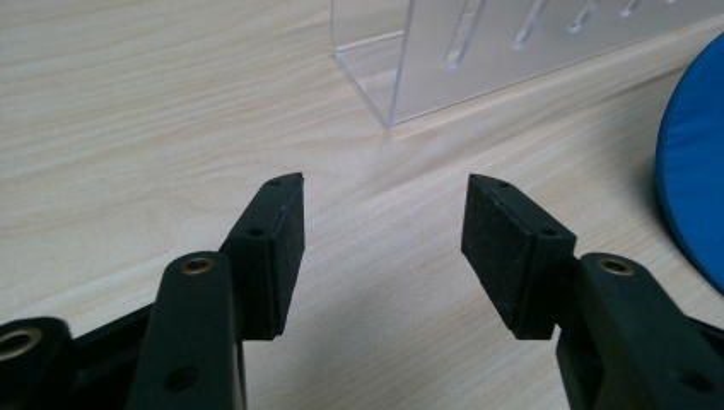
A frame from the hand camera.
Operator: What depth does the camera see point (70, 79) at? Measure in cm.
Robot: About 18.7 centimeters from the camera.
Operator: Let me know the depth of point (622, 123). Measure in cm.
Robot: I'd estimate 19.6 centimeters.
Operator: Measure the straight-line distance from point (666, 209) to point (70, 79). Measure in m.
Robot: Straight line: 0.287 meters.
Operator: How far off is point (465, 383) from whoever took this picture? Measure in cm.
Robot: Around 12.2 centimeters.
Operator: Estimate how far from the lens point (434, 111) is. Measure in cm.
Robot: Close to 19.1 centimeters.
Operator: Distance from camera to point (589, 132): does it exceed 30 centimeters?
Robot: no
